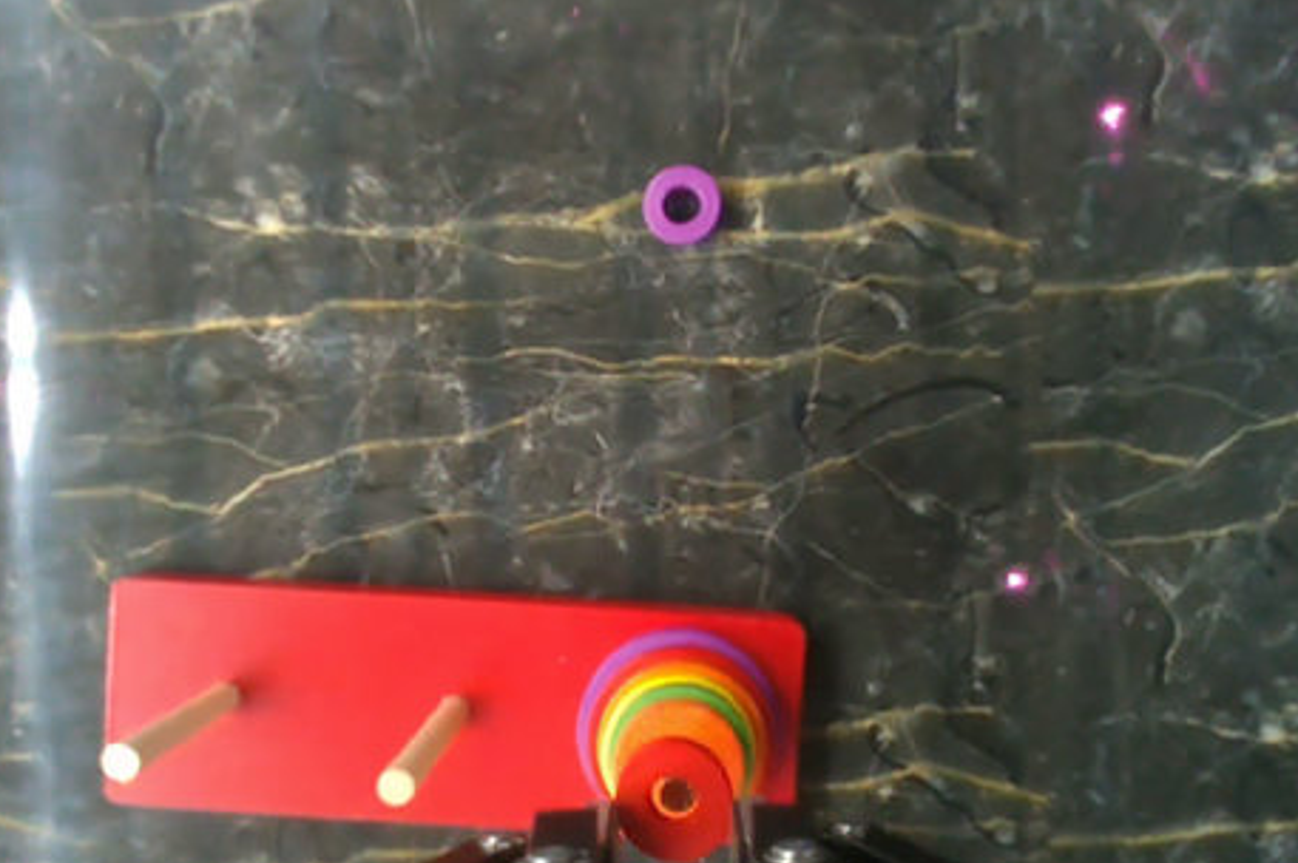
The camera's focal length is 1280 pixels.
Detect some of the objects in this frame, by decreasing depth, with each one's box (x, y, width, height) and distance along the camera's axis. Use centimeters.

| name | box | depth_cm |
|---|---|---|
| red peg board | [102, 576, 705, 253] | 32.9 |
| purple ring | [642, 165, 79, 82] | 32.5 |

